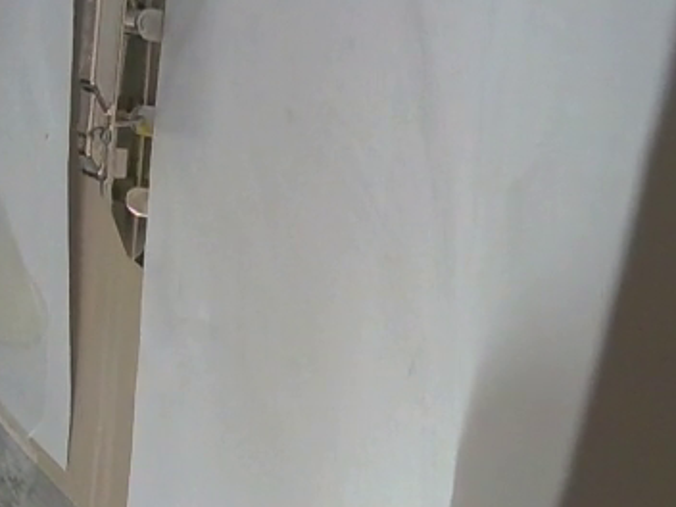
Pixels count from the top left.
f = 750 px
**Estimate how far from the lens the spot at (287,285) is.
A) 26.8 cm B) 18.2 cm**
B)

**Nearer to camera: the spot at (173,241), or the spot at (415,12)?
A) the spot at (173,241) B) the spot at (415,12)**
B)

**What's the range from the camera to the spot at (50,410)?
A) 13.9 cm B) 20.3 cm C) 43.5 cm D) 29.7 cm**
D)

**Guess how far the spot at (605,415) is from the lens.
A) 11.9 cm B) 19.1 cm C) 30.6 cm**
A)

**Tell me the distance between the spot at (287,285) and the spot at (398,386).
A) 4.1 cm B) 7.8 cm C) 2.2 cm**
A)

